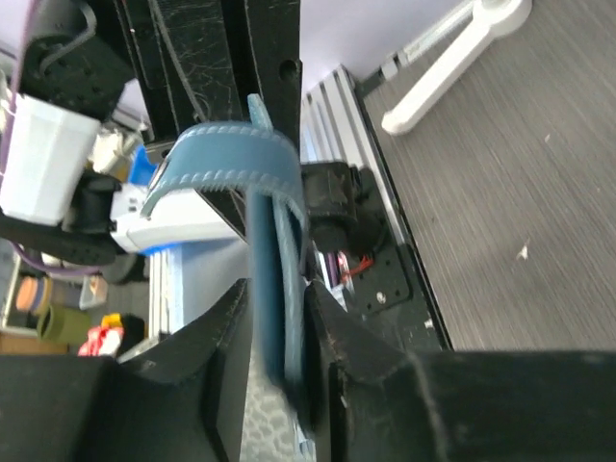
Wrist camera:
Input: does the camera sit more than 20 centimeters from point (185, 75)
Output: no
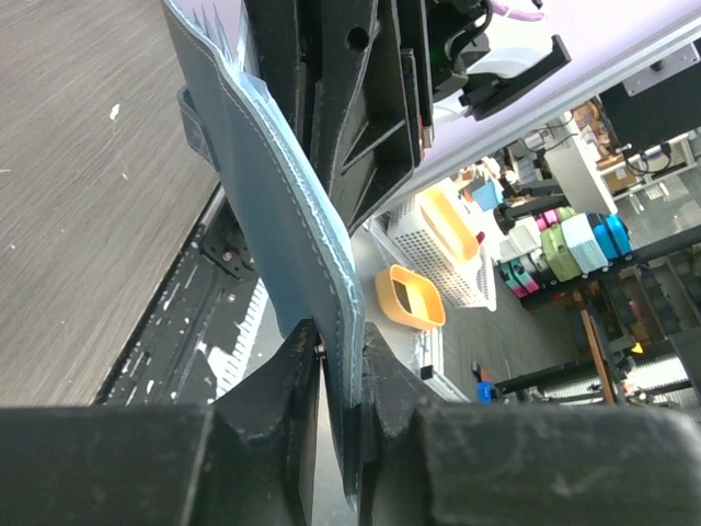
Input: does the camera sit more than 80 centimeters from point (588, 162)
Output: yes
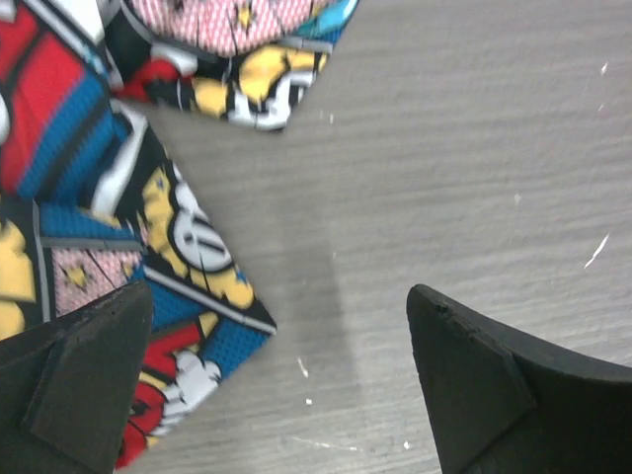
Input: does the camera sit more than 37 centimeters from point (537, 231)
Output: no
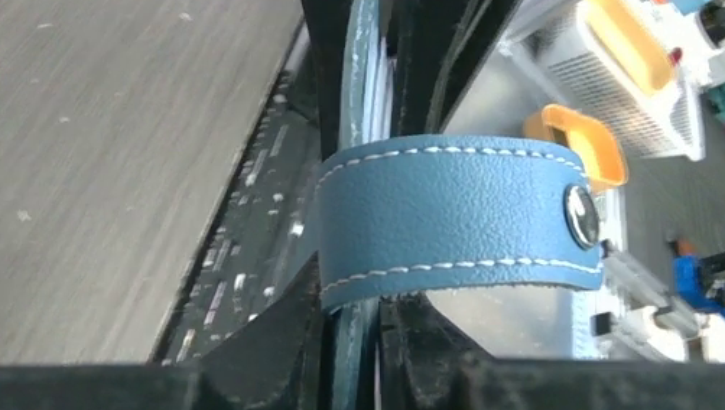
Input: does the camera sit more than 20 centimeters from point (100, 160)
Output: yes
